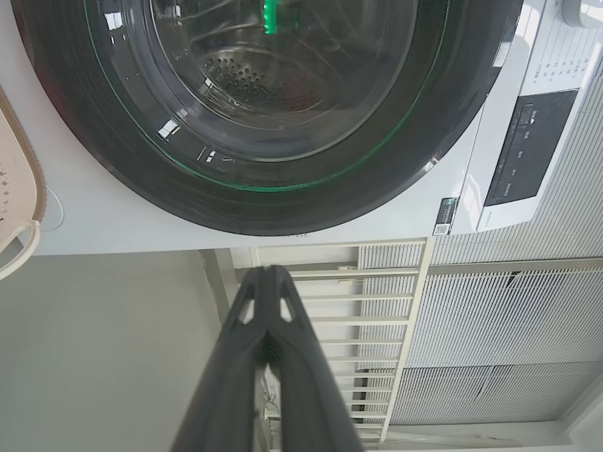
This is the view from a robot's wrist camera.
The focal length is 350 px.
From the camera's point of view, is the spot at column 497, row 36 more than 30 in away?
no
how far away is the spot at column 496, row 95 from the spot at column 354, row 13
about 7.4 in
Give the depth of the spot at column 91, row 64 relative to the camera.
about 12.9 in
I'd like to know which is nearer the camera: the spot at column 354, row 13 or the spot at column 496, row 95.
the spot at column 354, row 13
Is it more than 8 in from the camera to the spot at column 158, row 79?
yes
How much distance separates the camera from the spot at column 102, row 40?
about 13.0 in
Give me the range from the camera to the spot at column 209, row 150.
about 16.8 in
